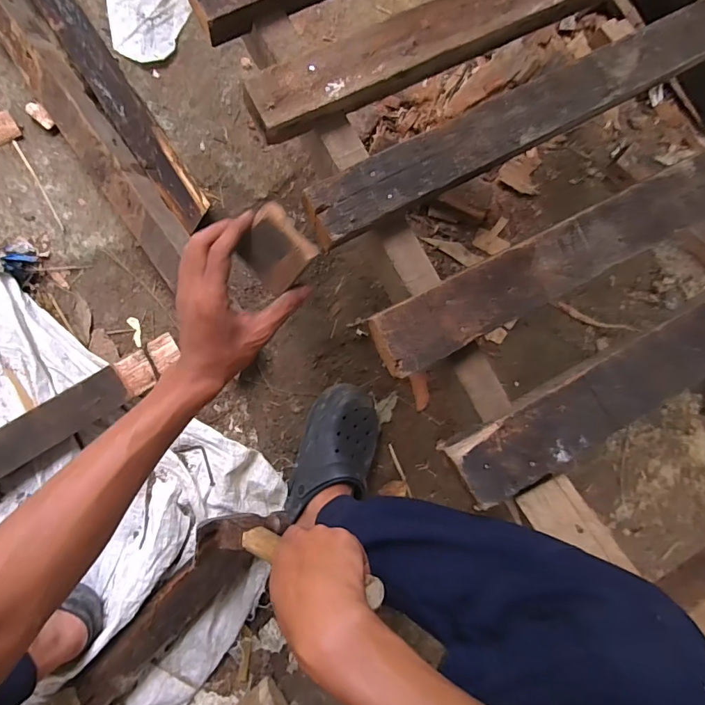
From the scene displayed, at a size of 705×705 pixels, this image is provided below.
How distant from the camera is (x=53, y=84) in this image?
0.605m

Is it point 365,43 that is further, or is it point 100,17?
point 100,17

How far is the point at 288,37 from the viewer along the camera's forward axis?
46.5 cm

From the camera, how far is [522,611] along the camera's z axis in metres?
0.338

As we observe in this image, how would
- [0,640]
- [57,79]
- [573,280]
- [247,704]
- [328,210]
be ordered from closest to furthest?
[0,640], [328,210], [573,280], [57,79], [247,704]

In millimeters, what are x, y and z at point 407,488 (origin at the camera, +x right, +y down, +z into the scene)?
(87, 229, 776)

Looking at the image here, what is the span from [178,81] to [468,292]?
633mm

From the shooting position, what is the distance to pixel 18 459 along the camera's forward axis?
578 mm

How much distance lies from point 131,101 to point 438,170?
0.518 m

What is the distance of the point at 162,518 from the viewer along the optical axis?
2.125 feet

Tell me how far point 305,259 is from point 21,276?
529 millimetres

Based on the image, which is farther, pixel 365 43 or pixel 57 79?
pixel 57 79

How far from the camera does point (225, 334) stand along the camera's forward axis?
36.4 centimetres

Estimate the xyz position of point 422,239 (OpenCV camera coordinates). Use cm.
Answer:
(11.9, -20.4, 81.1)

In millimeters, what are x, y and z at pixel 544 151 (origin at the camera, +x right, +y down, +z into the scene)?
(347, -373, 860)

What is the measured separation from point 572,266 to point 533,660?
0.343 m

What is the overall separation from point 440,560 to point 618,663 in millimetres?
176

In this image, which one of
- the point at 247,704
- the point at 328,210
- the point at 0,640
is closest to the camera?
the point at 0,640

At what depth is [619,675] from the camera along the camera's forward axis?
293mm

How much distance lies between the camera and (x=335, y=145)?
465mm

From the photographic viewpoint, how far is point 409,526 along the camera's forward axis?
0.514 metres

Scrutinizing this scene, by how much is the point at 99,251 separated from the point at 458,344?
0.572 meters

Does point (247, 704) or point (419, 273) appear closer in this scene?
point (419, 273)
